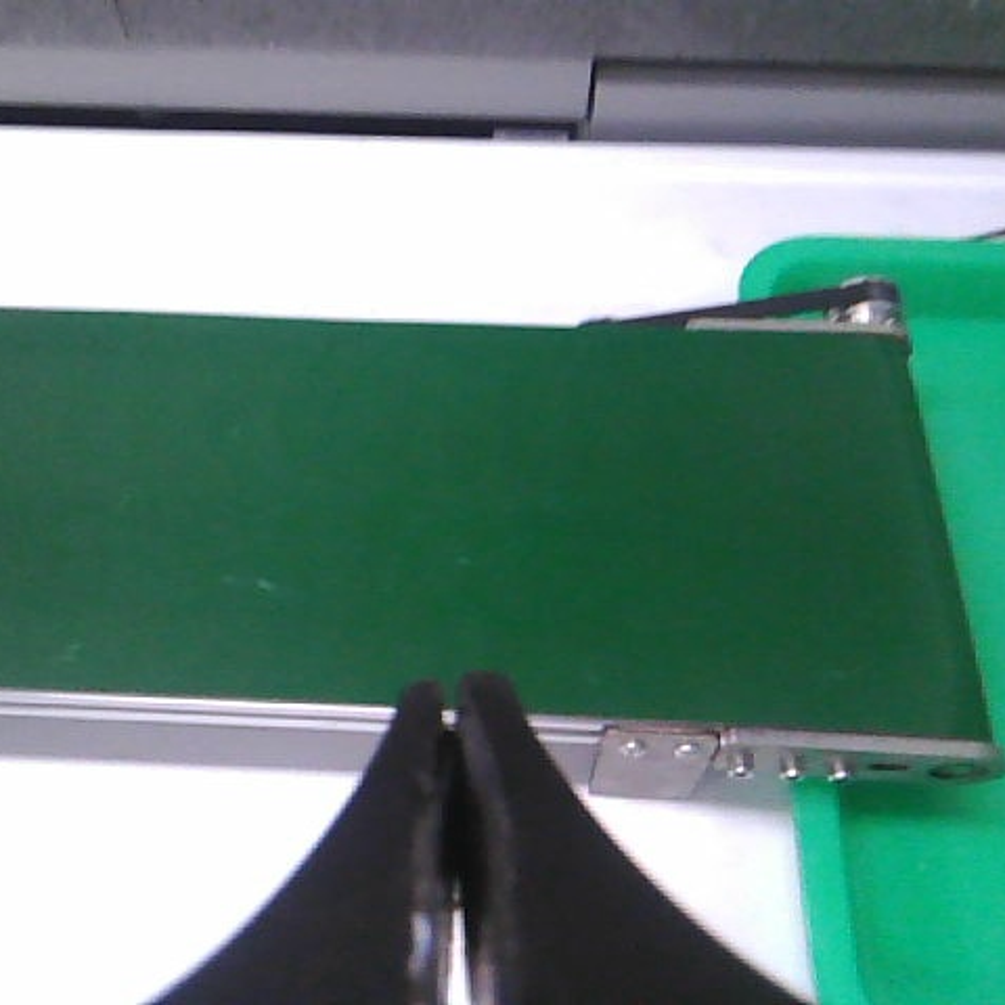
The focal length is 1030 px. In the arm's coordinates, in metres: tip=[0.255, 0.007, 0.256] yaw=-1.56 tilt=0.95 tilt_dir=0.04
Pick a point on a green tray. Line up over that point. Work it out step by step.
Green tray: at (983, 890)
Where the gripper would land: (503, 989)
Error right in the picture ≈ 0.154 m
Error up in the picture ≈ 0.036 m
Picture right, in the arm's axes = (cos(yaw), sin(yaw)) = (cos(-1.56), sin(-1.56)) = (0.011, -1.000)
Picture up, in the arm's axes = (-sin(yaw), cos(yaw)) = (1.000, 0.011)
Move = error right × picture right + error up × picture up = 0.154 × (0.011, -1.000) + 0.036 × (1.000, 0.011) = (0.038, -0.154) m
Goal = tip + move = (0.255, 0.007) + (0.038, -0.154) = (0.293, -0.147) m
Length of the move = √(0.038² + (-0.154)²) = 0.159 m
Already lined up (within 0.02 m)? 0.159 ≥ 0.02, so no
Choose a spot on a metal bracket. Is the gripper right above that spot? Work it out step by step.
Metal bracket: at (643, 763)
Where the gripper would land: (503, 989)
Error right in the picture ≈ 0.046 m
Error up in the picture ≈ 0.066 m
Picture right, in the arm's axes = (cos(yaw), sin(yaw)) = (cos(-1.56), sin(-1.56)) = (0.011, -1.000)
Picture up, in the arm's axes = (-sin(yaw), cos(yaw)) = (1.000, 0.011)
Move = error right × picture right + error up × picture up = 0.046 × (0.011, -1.000) + 0.066 × (1.000, 0.011) = (0.067, -0.045) m
Goal = tip + move = (0.255, 0.007) + (0.067, -0.045) = (0.322, -0.038) m
Length of the move = √(0.067² + (-0.045)²) = 0.081 m
Lined up (within 0.02 m)? 0.081 ≥ 0.02, so no
